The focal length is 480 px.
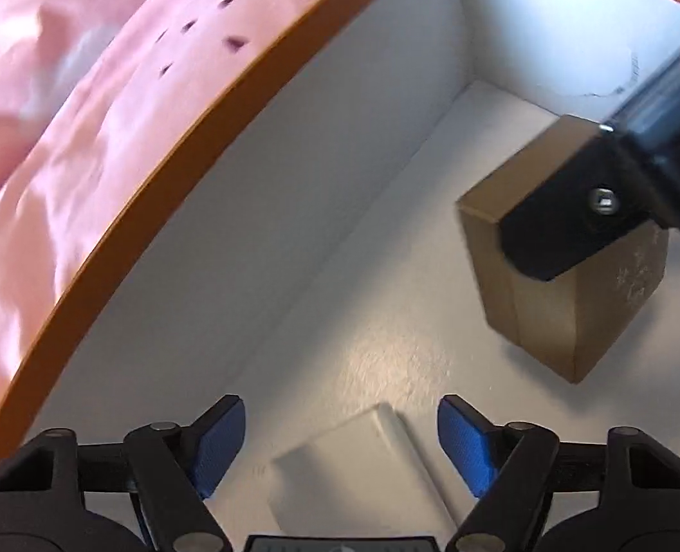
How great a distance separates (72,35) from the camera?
15.38 inches

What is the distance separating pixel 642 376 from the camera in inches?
6.15

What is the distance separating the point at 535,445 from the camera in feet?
0.286

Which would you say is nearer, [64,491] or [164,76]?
[64,491]

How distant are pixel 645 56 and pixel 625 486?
0.162m

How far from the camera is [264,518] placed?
0.590ft

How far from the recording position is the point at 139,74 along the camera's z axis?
1.005 ft

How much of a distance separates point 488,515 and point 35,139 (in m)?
0.520

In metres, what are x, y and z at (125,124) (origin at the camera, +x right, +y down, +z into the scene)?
(-0.139, -0.100, 0.281)

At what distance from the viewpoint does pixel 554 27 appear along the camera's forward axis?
0.169 meters

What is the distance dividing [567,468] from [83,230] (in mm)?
278

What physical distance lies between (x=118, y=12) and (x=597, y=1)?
0.444 m

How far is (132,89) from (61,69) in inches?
7.47

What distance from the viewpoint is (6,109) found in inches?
15.51

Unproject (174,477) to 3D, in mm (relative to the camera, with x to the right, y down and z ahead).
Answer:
(-29, 35, 75)

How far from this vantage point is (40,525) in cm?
5.4

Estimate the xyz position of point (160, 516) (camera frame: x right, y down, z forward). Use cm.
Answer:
(-2.7, 3.6, 6.3)

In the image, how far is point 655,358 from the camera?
0.514ft

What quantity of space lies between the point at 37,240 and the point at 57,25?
251 millimetres
